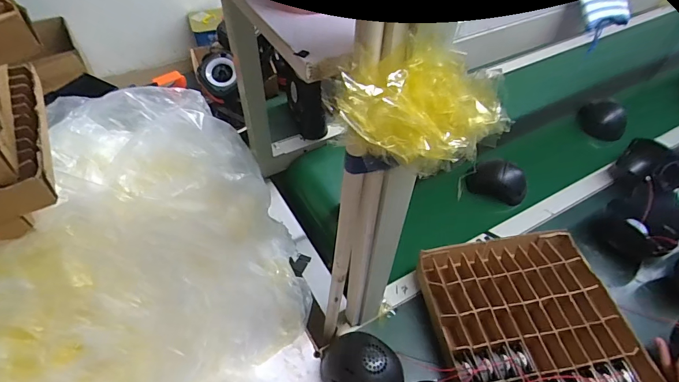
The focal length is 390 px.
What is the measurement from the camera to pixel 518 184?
861 mm

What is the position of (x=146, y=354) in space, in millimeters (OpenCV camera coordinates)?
(-275, 233, 565)

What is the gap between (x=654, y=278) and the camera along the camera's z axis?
764 millimetres

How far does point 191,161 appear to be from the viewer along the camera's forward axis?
74.3 cm

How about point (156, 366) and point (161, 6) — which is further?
point (161, 6)

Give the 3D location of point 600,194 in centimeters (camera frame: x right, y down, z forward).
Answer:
(57.0, 0.8, 86.4)

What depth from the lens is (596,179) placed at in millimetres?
926

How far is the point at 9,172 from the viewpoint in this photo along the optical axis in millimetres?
498

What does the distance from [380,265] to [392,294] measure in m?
0.207

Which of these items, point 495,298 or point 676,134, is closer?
point 495,298

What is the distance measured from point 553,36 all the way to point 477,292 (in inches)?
45.88

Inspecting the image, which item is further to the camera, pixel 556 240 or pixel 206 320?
pixel 556 240

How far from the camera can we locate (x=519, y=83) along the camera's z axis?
1535mm

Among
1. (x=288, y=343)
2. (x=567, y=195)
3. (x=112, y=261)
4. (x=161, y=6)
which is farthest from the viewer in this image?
(x=161, y=6)

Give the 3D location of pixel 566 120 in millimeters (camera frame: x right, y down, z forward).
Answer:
(633, -197, 1101)

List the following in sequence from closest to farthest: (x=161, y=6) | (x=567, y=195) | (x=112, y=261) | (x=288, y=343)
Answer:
(x=112, y=261) < (x=288, y=343) < (x=567, y=195) < (x=161, y=6)

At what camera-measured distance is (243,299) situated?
0.599 meters

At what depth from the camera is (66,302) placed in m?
0.539

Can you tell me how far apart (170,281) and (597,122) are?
1081 mm

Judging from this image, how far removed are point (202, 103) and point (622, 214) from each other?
2.974ft

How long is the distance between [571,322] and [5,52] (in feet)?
2.909

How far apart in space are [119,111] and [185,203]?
0.311 m

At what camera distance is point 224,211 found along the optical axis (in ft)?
2.336
